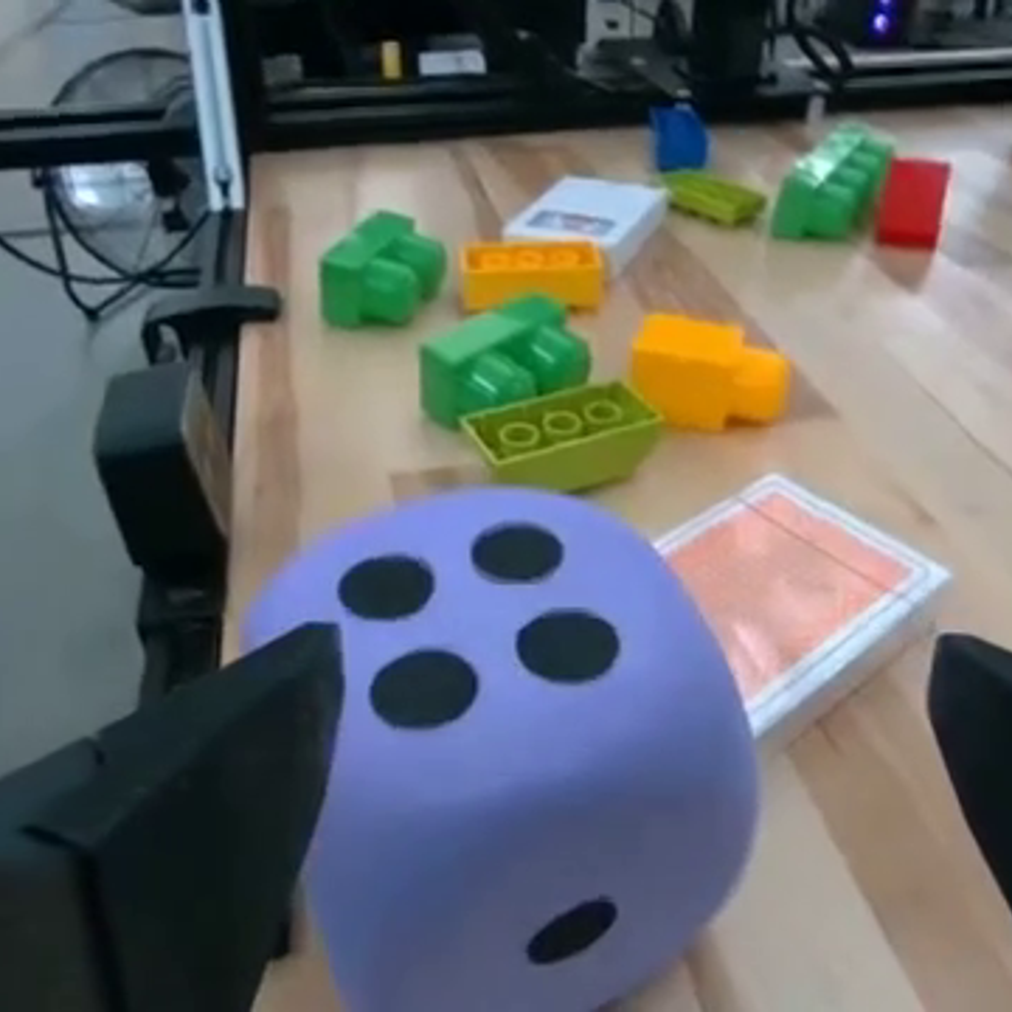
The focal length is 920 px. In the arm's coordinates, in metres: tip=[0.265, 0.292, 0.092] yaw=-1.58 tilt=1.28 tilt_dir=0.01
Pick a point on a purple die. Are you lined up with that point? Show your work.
Purple die: pixel (498, 746)
Where the gripper would land if lowered vertically: below the image
Error right in the image ≈ -0.020 m
Error up in the image ≈ 0.012 m
Image right, in the arm's axes = (cos(yaw), sin(yaw)) = (cos(-1.58), sin(-1.58)) = (-0.009, -1.000)
Image up, in the arm's axes = (-sin(yaw), cos(yaw)) = (1.000, -0.009)
Move = error right × image right + error up × image up = -0.020 × (-0.009, -1.000) + 0.012 × (1.000, -0.009) = (0.012, 0.020) m
Goal = tip + move = (0.265, 0.292) + (0.012, 0.020) = (0.277, 0.312) m
Distance to move = √(0.012² + 0.020²) = 0.023 m
Lined up (within 0.02 m)? 0.023 ≥ 0.02, so no
